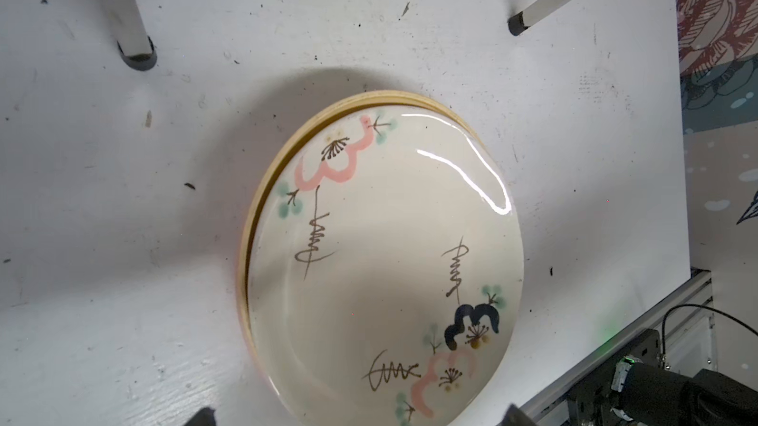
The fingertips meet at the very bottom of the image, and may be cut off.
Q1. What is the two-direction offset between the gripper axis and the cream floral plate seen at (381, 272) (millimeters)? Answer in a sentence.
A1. Move the gripper 19 millimeters to the right and 26 millimeters down.

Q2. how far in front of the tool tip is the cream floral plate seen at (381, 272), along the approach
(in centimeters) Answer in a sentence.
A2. The along-axis distance from the fingertips to the cream floral plate seen at (381, 272) works out to 11.8 centimeters.

